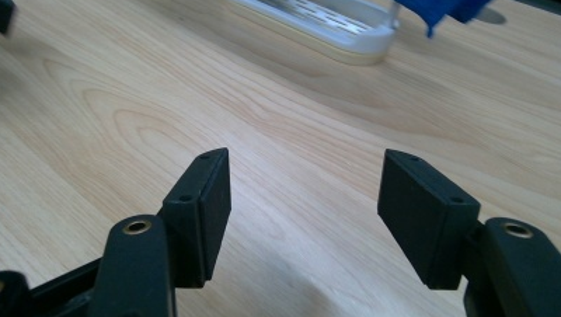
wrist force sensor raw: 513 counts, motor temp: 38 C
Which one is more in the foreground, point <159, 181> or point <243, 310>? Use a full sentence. Weighing point <159, 181> against point <243, 310> for camera distance, the nearer is point <243, 310>.
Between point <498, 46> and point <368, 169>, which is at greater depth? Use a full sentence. Of point <498, 46> and point <368, 169>, the one sitting further away is point <498, 46>.
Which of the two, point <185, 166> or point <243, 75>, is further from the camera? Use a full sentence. From the camera's viewpoint, the farther of point <185, 166> and point <243, 75> is point <243, 75>.
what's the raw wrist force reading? The raw wrist force reading is 513 counts.
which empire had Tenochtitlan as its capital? Tenochtitlan was the capital of the Aztec Empire.
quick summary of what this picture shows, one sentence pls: A wrist camera view of two open black gripper fingers over a light wood-grain tabletop, with part of a white rounded object and some blue fabric at the top edge.
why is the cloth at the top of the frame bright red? It isn't red, the cloth at the top is blue.
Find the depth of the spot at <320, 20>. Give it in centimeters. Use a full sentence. The range from the camera to the spot at <320, 20> is 26.7 cm.
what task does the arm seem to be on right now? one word Reaching
